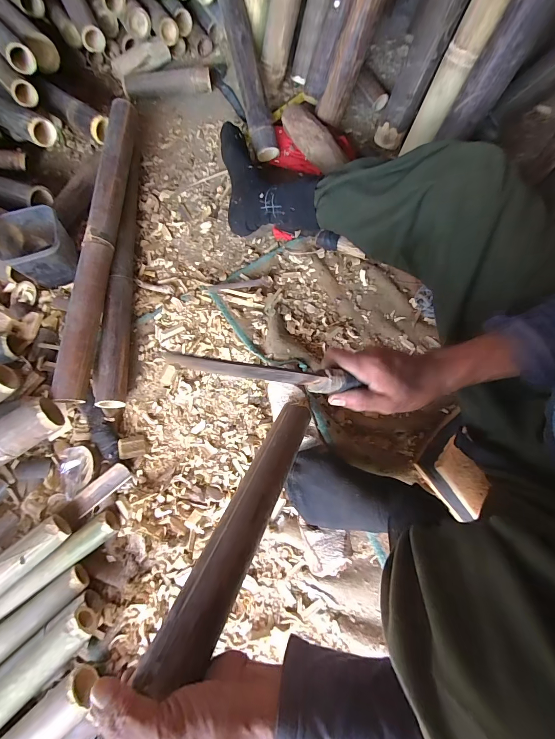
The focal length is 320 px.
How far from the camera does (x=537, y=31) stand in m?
0.474

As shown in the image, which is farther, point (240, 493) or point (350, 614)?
point (350, 614)

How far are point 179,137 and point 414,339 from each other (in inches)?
29.93

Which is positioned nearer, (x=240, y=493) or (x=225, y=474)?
(x=240, y=493)

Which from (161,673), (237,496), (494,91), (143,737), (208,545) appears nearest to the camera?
(143,737)

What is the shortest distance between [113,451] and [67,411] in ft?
0.431

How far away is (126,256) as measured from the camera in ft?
2.109

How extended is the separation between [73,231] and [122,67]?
19.34 inches

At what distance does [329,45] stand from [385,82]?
206mm

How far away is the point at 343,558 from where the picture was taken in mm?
493

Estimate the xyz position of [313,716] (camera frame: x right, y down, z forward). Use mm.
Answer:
(26, 255, 246)

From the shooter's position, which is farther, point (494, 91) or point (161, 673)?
point (494, 91)

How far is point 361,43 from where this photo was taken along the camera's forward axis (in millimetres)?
591

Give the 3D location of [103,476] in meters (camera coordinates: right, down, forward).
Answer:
(-0.300, 0.183, 0.541)

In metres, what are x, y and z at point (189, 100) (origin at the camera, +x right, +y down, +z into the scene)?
(-0.232, -0.711, 0.793)

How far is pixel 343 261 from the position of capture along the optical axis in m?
0.679

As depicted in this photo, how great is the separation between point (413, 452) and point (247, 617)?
38.4 cm

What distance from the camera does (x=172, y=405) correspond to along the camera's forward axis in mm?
608

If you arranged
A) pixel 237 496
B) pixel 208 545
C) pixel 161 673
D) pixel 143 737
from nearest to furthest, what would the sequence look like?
1. pixel 143 737
2. pixel 161 673
3. pixel 208 545
4. pixel 237 496

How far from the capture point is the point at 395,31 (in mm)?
831

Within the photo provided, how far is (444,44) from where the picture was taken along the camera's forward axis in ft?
1.854

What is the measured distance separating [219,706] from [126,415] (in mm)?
467

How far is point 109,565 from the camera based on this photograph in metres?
0.535
